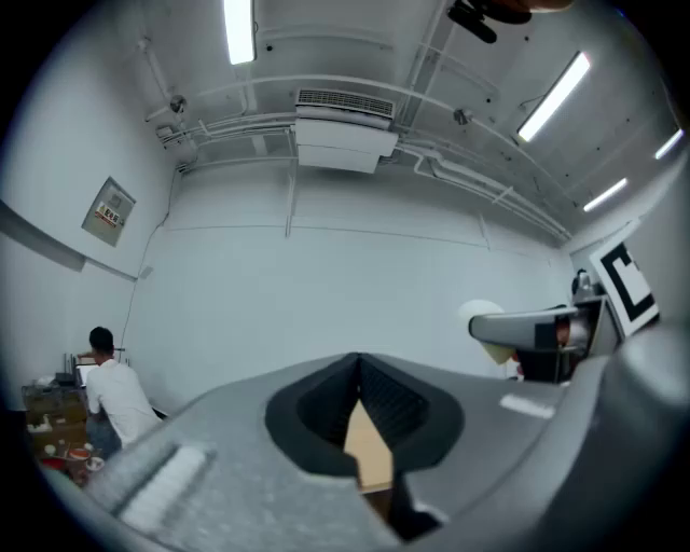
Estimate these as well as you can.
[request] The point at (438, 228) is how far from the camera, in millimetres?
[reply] 1755
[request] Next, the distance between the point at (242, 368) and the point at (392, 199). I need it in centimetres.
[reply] 221.3
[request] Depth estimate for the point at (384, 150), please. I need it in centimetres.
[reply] 130.6
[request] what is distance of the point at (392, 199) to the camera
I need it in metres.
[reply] 1.759
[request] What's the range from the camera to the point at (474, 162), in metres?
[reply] 1.523
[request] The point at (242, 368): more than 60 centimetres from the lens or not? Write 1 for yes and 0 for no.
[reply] 1
